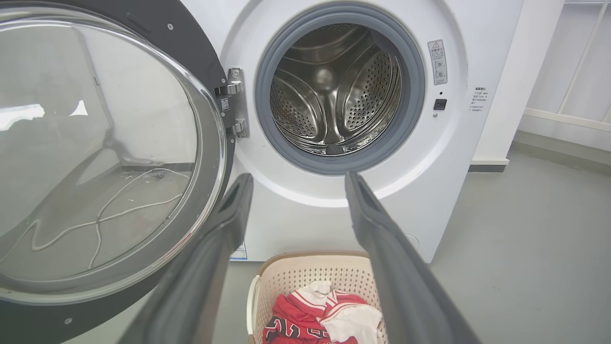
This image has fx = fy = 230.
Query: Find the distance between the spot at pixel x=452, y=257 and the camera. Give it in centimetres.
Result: 72.5
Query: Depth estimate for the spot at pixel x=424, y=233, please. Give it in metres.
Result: 0.613
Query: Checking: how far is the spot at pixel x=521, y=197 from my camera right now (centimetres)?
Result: 98.2
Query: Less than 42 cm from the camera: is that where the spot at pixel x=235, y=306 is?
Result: Nope
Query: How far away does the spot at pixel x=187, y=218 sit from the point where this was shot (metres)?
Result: 0.371
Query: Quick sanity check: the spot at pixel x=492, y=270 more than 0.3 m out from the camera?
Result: Yep
